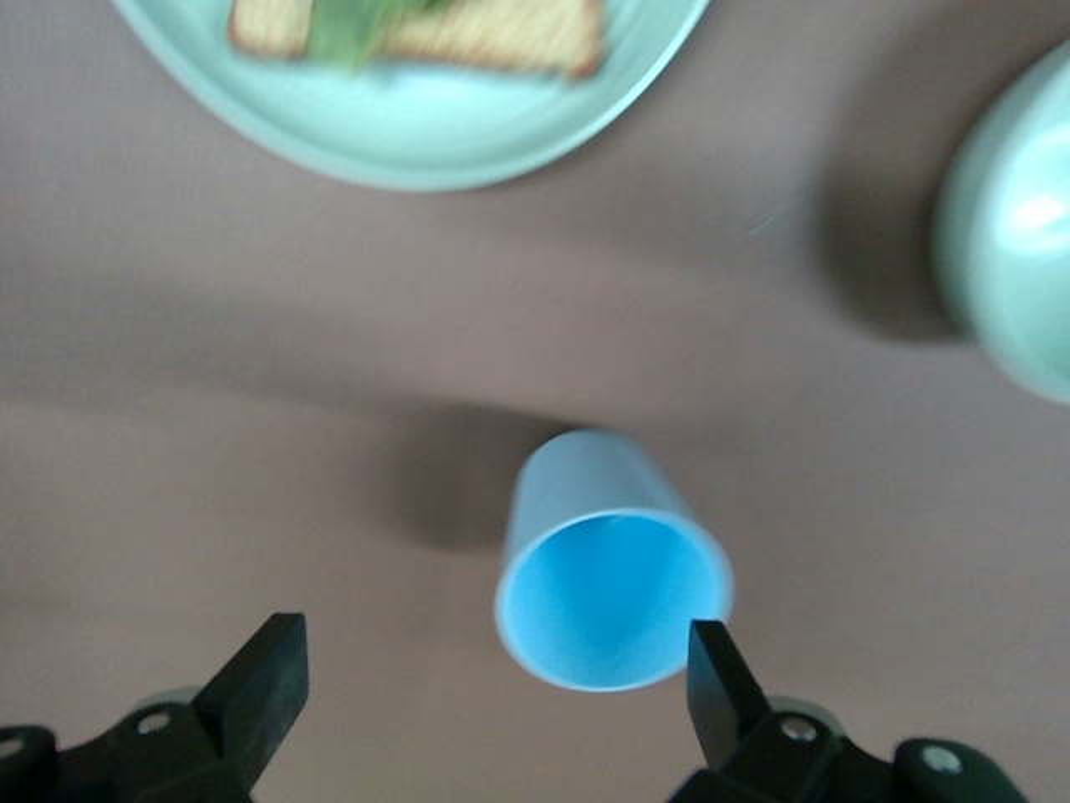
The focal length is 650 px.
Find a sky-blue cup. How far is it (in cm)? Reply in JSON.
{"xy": [611, 569], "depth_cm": 28.2}
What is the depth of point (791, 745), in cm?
10.0
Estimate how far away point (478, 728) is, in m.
0.353
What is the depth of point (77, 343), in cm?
25.5
